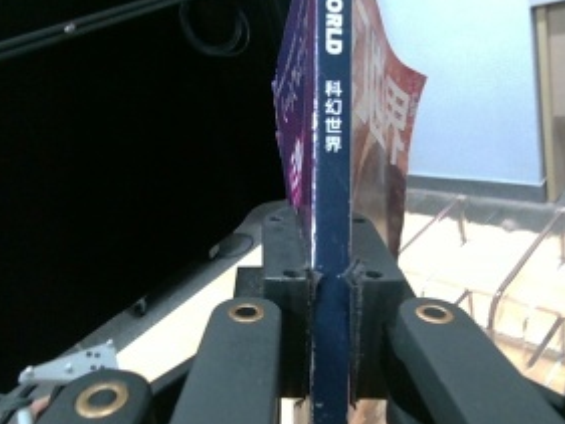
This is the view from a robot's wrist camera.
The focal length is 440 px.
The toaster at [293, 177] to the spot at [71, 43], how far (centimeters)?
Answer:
Not visible
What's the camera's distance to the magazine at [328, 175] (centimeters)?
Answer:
8
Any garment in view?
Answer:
No
